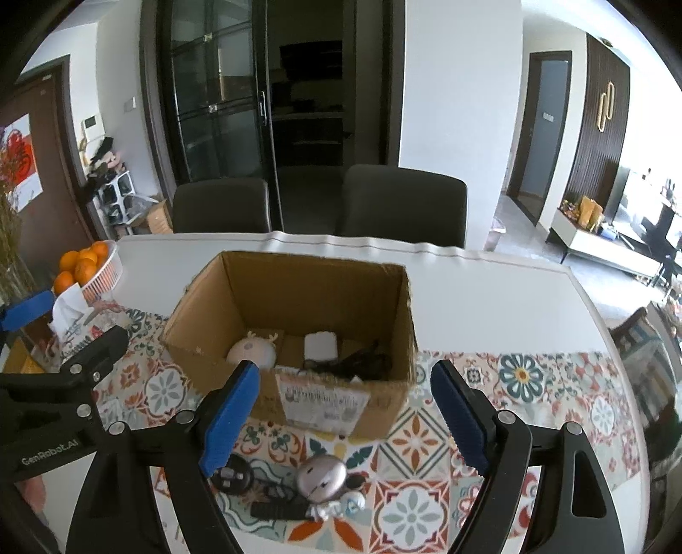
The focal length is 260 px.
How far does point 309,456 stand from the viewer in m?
0.271

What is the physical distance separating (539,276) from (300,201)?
7.328 feet

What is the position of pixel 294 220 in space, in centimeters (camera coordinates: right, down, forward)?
(-41.9, -60.8, 210.3)

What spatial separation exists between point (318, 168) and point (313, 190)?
0.741m

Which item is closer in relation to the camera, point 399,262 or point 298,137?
point 399,262

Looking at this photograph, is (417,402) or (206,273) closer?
(206,273)

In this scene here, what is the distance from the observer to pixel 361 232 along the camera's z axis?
76.0 centimetres

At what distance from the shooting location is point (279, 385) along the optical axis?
206 mm

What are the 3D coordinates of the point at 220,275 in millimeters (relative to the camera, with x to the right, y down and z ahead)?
(-162, -24, 314)

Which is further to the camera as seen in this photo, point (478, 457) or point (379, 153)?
point (379, 153)

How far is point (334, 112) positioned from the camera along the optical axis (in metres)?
2.568

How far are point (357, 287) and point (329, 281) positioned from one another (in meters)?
0.034

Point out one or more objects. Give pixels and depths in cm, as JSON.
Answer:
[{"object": "patterned tablecloth", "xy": [524, 375], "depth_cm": 33.6}, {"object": "cardboard box", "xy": [294, 324], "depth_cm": 37.3}, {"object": "white rectangular case", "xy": [320, 346], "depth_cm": 34.8}]

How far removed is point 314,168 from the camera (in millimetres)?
3116

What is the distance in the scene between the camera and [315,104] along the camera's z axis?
251.3cm

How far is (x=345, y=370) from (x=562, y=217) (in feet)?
8.507

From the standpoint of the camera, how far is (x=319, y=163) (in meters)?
3.038

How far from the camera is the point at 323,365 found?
33.4cm
